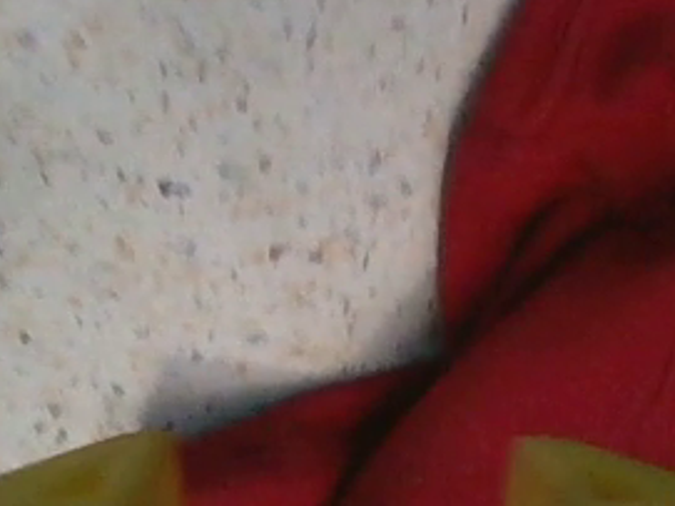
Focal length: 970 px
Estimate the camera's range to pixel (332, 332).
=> It's roughly 0.203 m from the lens.
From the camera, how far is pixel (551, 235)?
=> It's roughly 0.218 m from the lens.
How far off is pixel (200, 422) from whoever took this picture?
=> It's about 0.193 m away.
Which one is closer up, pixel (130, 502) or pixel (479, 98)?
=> Pretty sure it's pixel (130, 502).
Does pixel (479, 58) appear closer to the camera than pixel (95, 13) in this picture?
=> No.
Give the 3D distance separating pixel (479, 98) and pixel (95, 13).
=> Roughly 0.085 m.
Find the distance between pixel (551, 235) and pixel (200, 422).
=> My estimate is 0.086 m.
